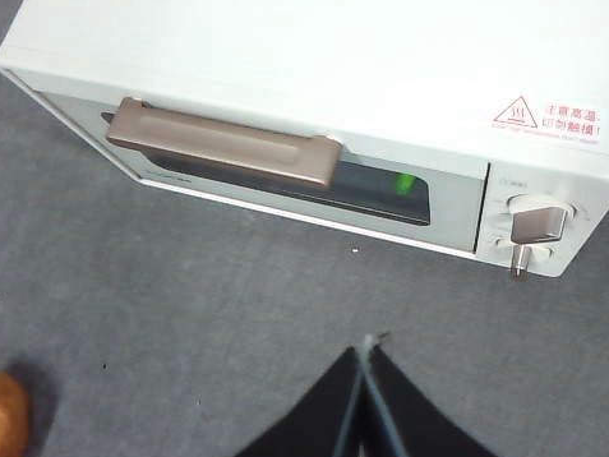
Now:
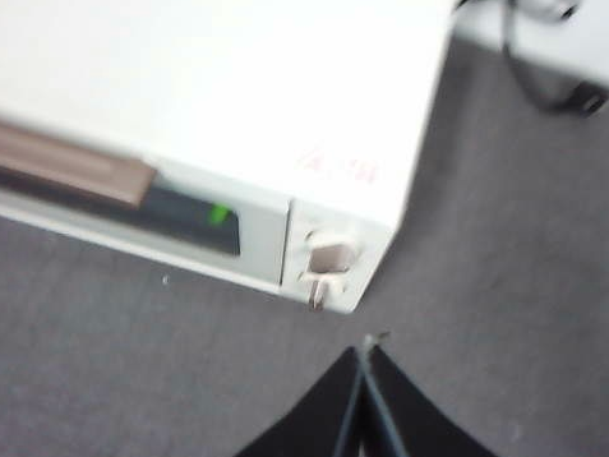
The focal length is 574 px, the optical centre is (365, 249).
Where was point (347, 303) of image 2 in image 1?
[556, 266]
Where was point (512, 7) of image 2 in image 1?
out of view
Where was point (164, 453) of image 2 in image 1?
hidden
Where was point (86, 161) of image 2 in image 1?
[272, 144]
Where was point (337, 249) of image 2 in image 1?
[546, 212]
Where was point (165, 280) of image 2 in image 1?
[357, 250]
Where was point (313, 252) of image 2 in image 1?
[515, 217]
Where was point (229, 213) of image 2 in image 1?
[417, 180]
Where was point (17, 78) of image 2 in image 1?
[201, 65]
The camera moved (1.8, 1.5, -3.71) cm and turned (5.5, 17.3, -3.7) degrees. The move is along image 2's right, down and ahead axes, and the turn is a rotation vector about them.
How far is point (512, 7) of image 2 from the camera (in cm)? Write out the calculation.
Match in image 1: out of view, so can't triangulate
Depth ≈ 61.5 cm
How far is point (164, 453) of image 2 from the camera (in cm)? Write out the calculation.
Match in image 1: hidden, so can't triangulate
Depth ≈ 44.8 cm
